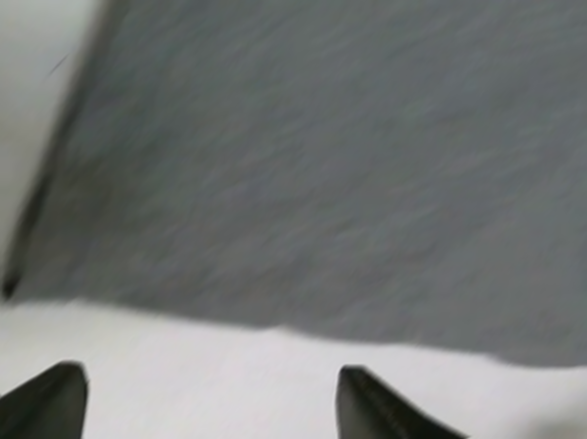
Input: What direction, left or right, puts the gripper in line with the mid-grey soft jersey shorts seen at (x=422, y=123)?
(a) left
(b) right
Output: b
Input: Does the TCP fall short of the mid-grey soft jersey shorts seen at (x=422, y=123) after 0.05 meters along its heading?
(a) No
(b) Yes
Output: b
